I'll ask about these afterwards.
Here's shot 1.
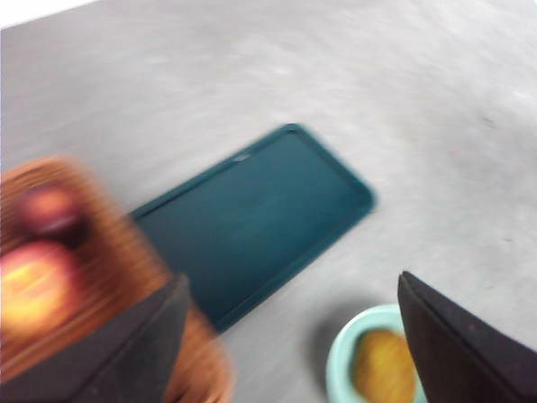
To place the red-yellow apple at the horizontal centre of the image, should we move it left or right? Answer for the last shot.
right
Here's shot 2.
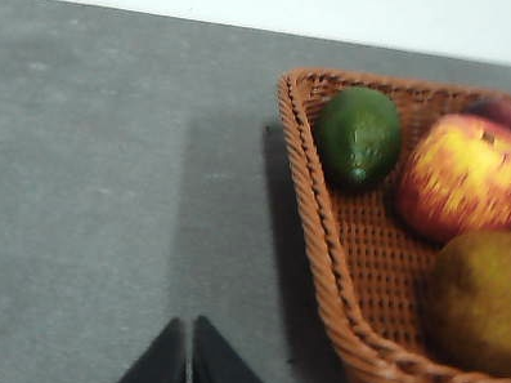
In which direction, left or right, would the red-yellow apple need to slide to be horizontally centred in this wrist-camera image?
left
